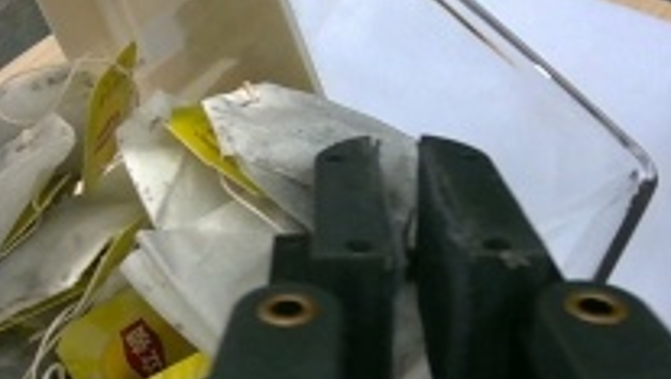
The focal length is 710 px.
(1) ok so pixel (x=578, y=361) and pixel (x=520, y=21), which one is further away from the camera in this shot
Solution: pixel (x=520, y=21)
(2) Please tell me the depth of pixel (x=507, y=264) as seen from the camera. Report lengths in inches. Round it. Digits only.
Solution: 3
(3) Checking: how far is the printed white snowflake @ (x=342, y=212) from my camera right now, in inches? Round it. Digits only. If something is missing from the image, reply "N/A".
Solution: N/A
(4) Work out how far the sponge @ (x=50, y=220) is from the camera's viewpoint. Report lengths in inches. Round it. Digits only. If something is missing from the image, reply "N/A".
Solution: N/A
